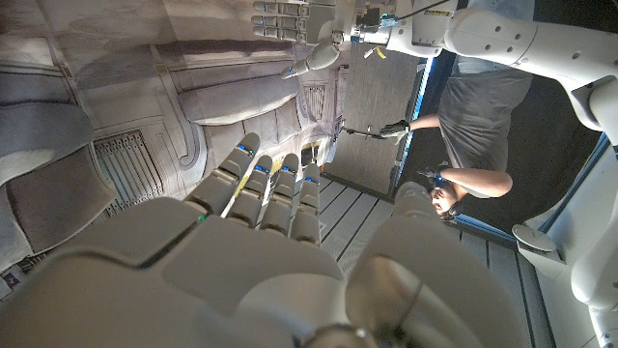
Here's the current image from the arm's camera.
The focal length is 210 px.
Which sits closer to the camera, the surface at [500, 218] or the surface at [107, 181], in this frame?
the surface at [107, 181]

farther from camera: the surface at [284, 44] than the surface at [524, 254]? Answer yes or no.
no

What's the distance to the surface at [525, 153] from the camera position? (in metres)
about 1.84 metres

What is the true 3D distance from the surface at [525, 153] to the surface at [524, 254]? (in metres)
about 0.87 metres

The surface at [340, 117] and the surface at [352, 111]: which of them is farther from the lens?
the surface at [352, 111]

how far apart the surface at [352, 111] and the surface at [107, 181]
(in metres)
about 2.13 metres

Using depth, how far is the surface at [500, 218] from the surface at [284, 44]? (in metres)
about 2.54 metres

